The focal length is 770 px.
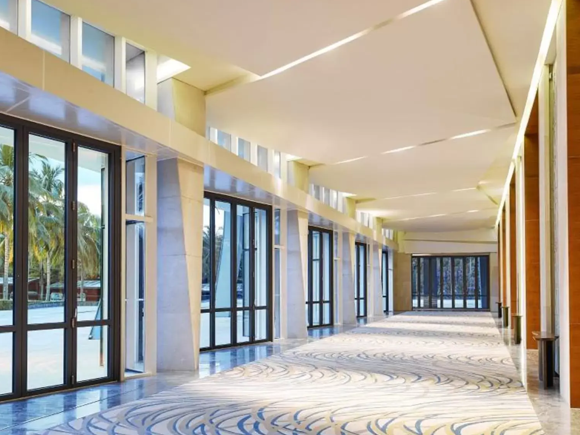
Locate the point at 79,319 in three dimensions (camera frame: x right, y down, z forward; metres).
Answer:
(-2.60, 1.26, 9.52)

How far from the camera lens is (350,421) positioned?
7071 millimetres

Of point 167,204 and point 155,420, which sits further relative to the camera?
point 167,204

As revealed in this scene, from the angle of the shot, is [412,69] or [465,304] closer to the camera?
[412,69]

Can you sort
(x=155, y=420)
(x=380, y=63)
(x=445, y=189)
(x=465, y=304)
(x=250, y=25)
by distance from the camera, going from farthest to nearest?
1. (x=465, y=304)
2. (x=445, y=189)
3. (x=380, y=63)
4. (x=250, y=25)
5. (x=155, y=420)

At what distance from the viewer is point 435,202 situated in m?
27.1

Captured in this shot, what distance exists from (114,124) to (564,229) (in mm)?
5093

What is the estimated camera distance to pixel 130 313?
10.9m

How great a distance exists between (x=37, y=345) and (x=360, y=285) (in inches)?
821

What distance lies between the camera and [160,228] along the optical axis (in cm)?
1140

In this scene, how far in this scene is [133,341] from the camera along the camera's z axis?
11141mm

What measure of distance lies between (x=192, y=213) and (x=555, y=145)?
5215 mm

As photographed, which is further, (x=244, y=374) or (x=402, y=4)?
(x=244, y=374)

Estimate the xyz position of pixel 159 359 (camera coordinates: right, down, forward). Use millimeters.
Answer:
(-1916, 2083, 11356)

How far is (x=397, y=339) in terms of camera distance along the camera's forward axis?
17.2 metres

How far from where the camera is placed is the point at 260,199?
53.5 ft

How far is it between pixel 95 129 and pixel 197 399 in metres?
3.44

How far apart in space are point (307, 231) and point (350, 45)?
411 inches

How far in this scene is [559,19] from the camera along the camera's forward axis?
813cm

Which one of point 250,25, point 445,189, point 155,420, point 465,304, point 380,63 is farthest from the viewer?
point 465,304

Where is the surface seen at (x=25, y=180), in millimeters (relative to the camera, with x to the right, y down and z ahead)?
(-2997, -414, 8679)

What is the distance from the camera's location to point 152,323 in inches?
436

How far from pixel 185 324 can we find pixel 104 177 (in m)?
2.57
